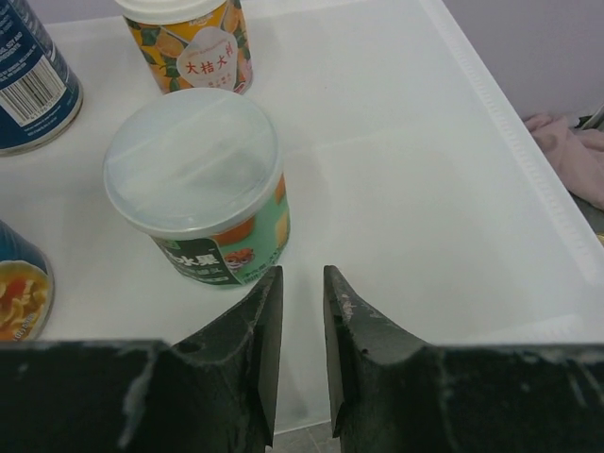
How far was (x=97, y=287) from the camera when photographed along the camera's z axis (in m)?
0.183

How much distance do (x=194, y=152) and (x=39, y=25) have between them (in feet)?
0.520

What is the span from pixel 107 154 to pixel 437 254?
0.510ft

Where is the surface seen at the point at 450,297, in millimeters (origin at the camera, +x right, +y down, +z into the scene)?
(68, 34, 174)

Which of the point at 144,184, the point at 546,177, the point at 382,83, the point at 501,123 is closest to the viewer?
the point at 144,184

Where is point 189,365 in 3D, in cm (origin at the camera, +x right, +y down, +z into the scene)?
(-1.3, 1.5, 4.0)

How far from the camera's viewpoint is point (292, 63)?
26.0cm

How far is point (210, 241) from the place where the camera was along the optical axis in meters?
0.137

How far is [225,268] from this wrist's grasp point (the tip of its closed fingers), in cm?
3.5

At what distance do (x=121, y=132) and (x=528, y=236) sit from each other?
19.6 cm

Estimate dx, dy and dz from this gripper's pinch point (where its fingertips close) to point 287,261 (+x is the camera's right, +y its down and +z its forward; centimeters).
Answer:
(-0.8, -0.1, 3.8)

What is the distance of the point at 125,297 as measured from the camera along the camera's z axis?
18.0cm

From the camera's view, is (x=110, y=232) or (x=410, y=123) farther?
(x=410, y=123)

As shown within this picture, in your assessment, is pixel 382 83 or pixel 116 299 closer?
pixel 116 299

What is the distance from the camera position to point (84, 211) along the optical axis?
0.207 m

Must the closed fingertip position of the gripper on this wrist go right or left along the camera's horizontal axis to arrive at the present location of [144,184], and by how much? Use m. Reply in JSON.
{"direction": "left", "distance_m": 0.057}

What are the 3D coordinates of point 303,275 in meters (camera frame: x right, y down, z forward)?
(-0.002, 0.024, 0.183)

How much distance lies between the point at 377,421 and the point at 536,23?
1.717 feet

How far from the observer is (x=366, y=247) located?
0.622 ft

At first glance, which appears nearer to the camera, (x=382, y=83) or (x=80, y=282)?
(x=80, y=282)

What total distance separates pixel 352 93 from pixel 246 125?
0.401 feet

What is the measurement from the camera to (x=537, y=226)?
18.9 centimetres

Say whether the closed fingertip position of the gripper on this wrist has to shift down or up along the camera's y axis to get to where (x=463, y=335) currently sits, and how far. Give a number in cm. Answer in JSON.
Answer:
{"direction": "down", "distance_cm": 3.0}

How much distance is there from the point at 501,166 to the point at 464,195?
31mm

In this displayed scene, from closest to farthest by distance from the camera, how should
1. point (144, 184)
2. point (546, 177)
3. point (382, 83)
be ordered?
point (144, 184)
point (546, 177)
point (382, 83)

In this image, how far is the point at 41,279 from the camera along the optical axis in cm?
17.4

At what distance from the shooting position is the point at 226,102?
15.0 cm
